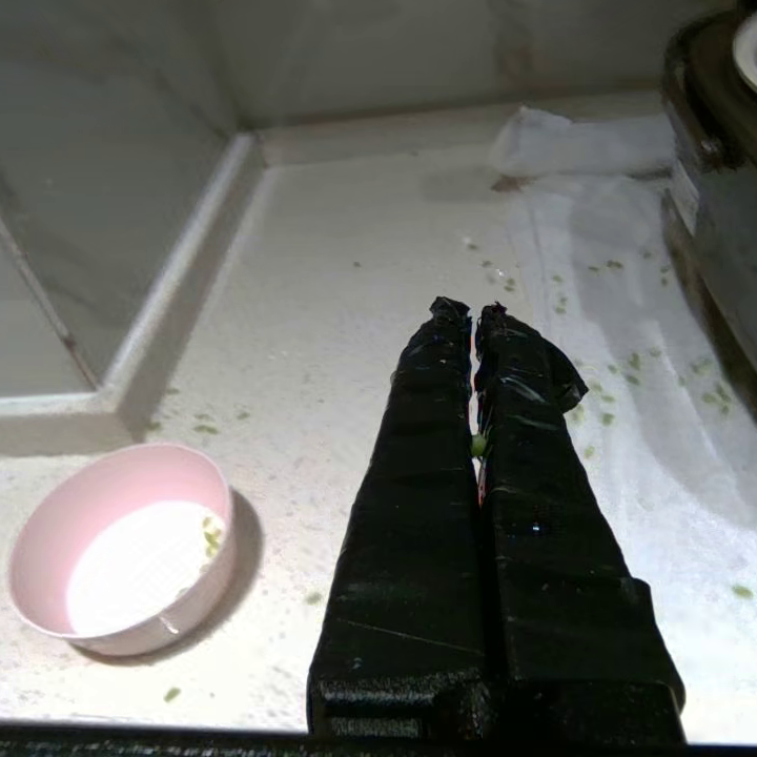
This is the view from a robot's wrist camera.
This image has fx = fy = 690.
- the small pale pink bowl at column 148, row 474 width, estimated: 4.7 inches
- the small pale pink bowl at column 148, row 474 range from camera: 16.4 inches
